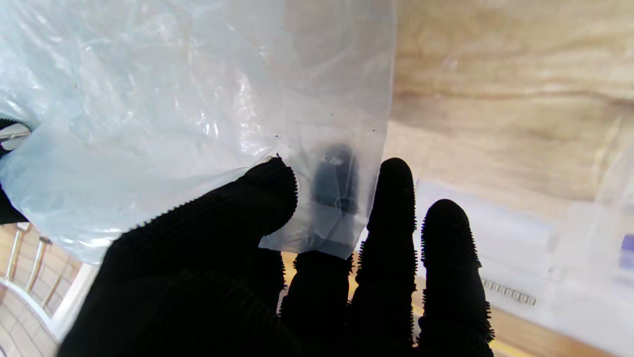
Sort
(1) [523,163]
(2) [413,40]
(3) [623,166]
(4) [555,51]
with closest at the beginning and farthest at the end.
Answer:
(4) [555,51] < (2) [413,40] < (3) [623,166] < (1) [523,163]

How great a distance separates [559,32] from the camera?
0.09m

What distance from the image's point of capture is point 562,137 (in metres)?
0.14

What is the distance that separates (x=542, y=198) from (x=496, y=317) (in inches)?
6.01

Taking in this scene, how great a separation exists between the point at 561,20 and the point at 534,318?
1.100ft

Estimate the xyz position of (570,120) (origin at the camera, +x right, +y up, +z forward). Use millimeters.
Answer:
(123, 32, 126)

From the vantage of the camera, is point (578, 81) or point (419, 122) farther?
point (419, 122)

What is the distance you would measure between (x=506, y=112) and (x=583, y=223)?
0.713ft

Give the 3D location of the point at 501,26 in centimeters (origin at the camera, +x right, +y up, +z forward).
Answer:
(6.7, 5.7, 9.4)

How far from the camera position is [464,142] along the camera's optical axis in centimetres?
19.3

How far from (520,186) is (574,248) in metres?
0.15

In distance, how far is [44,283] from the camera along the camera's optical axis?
1.678 ft

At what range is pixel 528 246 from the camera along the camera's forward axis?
1.015ft

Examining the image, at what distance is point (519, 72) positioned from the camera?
111 millimetres

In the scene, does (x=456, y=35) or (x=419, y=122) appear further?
(x=419, y=122)

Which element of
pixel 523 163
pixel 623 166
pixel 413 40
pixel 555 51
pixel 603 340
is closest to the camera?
pixel 555 51

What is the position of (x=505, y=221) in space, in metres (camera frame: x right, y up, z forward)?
(0.233, -0.040, 0.321)

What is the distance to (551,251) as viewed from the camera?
0.991 ft

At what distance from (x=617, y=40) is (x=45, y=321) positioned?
2.489ft

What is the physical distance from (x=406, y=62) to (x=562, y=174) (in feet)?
0.47

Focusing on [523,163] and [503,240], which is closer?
[523,163]

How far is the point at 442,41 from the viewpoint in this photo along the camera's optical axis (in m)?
0.11

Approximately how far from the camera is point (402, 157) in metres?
0.28
